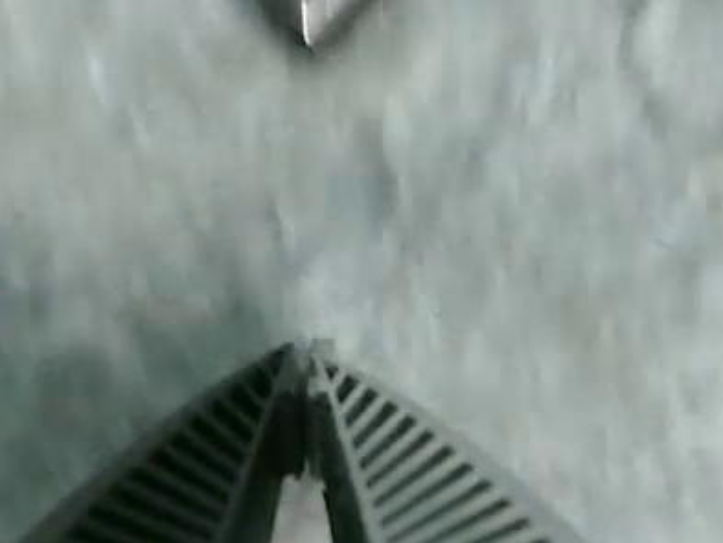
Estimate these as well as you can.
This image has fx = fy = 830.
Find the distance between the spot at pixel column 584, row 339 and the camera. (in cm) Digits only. 13
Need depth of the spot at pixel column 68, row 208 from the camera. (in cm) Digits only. 13
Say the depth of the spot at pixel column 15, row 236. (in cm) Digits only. 13
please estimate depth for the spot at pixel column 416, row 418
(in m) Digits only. 0.11
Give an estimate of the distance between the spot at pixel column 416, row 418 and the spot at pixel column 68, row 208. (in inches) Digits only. 3
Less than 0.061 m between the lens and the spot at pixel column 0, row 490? No.
